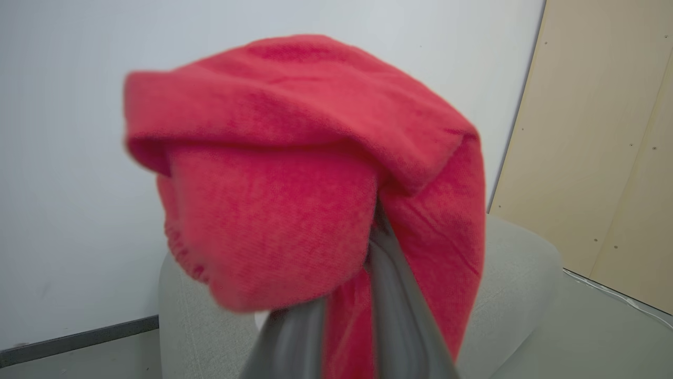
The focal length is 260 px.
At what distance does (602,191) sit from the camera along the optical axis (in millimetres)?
1272

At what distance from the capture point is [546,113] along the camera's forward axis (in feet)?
4.162

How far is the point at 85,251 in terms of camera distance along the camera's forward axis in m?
0.599

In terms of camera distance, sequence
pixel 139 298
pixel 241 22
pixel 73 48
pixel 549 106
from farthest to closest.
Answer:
pixel 549 106 → pixel 139 298 → pixel 241 22 → pixel 73 48

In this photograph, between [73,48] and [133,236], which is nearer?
[73,48]

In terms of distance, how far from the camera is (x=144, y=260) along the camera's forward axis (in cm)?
68.8

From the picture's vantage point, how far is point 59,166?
51.2 cm

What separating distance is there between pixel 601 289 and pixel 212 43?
2.021m

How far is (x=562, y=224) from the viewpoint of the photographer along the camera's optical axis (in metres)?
1.408

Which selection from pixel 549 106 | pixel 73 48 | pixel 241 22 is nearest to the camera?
pixel 73 48

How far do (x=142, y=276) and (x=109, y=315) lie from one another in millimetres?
137

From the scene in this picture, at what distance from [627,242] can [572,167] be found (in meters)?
0.452

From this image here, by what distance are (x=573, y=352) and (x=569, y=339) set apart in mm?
72

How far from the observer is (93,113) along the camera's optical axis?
514 millimetres

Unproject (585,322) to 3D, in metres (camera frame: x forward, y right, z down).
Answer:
(1.022, 1.029, 0.558)

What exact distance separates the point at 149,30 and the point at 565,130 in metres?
1.784

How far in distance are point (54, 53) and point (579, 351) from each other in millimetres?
1658

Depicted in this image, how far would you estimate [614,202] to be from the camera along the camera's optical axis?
124.7cm

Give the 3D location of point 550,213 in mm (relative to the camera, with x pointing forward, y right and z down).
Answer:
(1441, 1208, 149)

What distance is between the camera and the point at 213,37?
580mm

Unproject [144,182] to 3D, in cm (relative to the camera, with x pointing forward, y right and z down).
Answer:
(61.7, -45.7, -1.2)

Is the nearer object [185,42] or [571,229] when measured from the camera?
[185,42]

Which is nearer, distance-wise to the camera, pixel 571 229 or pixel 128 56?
pixel 128 56
